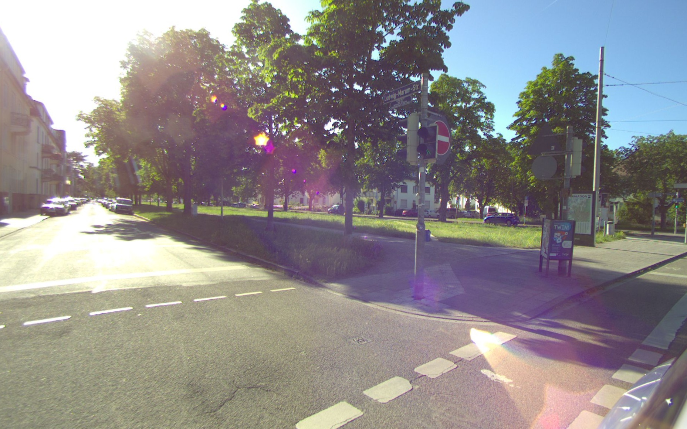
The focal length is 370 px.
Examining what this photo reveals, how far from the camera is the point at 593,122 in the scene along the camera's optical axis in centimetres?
2751

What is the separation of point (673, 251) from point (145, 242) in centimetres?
1997

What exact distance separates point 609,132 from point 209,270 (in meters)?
32.0

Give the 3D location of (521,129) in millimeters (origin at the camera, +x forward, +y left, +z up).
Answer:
(30197, -14631, 6706)

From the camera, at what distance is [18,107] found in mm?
34642

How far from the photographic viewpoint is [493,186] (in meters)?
50.0

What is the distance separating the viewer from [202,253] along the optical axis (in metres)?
11.3

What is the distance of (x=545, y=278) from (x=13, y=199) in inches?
1696

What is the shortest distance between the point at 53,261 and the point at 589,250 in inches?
647

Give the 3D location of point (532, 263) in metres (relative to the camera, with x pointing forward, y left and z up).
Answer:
(9.70, -4.98, -1.23)

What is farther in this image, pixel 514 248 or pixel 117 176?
pixel 117 176

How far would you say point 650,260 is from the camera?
1127 centimetres

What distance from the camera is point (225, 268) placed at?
882 cm

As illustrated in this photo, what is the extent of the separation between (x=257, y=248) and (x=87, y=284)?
5738 mm

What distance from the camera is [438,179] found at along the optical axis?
128 ft

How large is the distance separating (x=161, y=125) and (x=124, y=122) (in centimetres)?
666

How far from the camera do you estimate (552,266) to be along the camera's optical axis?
927 cm

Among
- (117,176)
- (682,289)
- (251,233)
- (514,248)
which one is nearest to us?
(682,289)

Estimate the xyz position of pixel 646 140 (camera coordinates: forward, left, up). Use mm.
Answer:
(37252, -30676, 7170)

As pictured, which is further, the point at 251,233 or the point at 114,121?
the point at 114,121

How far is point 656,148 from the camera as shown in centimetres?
3689

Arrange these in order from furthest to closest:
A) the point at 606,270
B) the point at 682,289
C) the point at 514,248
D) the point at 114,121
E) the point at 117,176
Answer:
the point at 117,176 → the point at 114,121 → the point at 514,248 → the point at 606,270 → the point at 682,289

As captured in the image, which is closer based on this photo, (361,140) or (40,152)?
(361,140)
